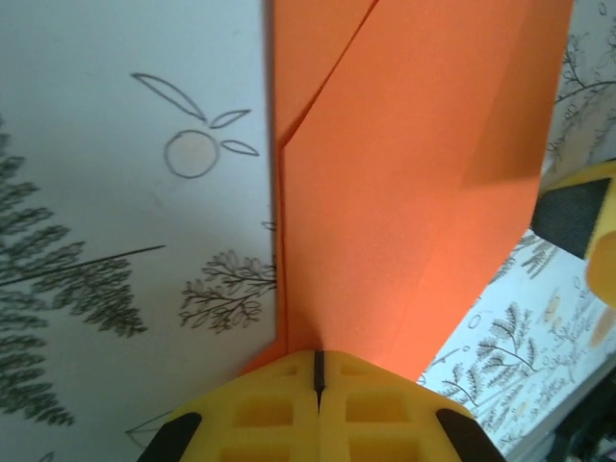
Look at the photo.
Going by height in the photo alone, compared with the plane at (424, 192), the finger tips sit lower.
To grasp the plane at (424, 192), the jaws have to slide right.
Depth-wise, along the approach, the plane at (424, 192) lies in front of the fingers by 0.020 metres.
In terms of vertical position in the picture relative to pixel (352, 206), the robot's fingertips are further down.
